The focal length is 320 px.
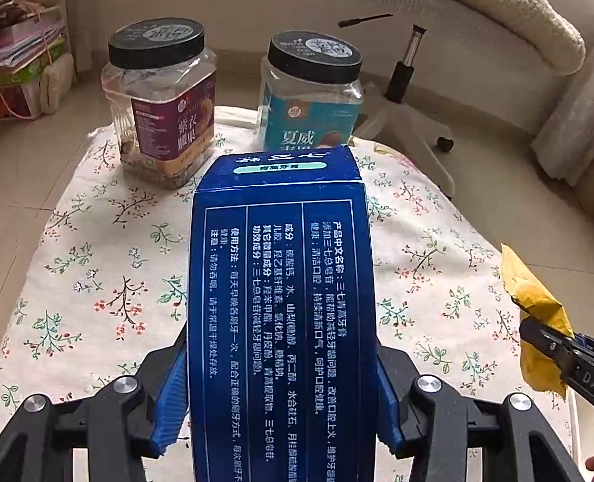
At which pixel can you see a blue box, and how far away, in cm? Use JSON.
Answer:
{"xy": [282, 315], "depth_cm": 9.2}

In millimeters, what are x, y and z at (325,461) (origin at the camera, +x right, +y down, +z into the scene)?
(9, 65, 79)

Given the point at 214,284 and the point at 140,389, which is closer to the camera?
the point at 140,389

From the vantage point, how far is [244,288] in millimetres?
95

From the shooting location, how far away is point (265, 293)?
0.093 metres

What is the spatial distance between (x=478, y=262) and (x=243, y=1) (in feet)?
3.481

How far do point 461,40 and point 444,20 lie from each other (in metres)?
0.054

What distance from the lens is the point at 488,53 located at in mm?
459

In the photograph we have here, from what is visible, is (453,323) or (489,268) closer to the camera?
(453,323)

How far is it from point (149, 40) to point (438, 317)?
38.0 cm

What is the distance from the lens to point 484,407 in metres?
0.071

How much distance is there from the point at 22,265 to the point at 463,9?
0.994 m

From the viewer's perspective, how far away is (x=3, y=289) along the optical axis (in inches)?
17.99

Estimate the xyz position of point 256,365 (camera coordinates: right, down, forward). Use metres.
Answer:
(-0.011, 0.036, 0.089)

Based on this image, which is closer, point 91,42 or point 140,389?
point 140,389

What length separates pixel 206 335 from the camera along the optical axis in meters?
0.092

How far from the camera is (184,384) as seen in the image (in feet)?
0.290

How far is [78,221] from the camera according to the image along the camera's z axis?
28.6cm
